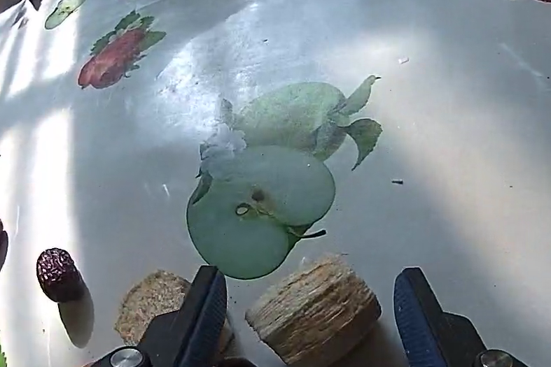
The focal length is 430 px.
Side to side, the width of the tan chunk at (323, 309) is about 1.2 inches.
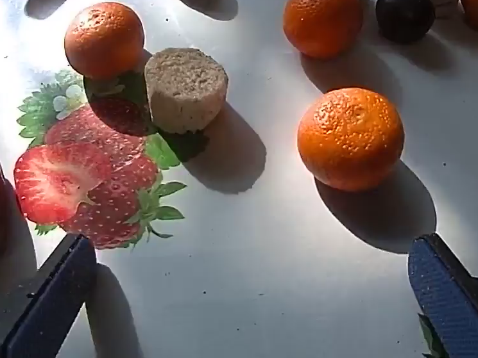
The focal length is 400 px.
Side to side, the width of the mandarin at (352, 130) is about 1.2 inches.
